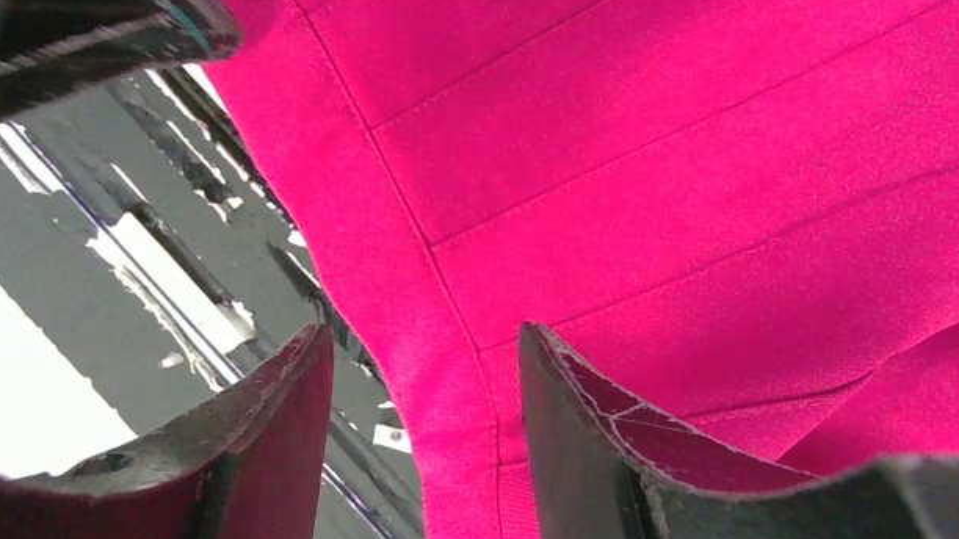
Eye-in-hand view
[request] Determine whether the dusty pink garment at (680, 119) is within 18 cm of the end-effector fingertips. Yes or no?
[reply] yes
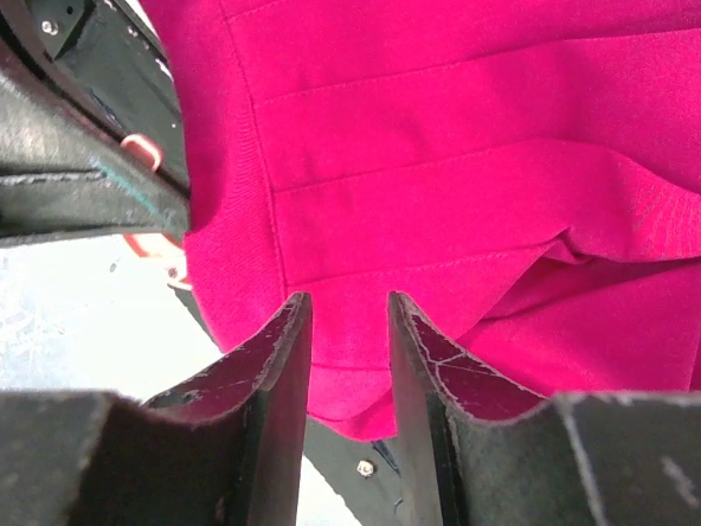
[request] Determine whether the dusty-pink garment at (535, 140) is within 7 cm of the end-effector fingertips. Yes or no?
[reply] no
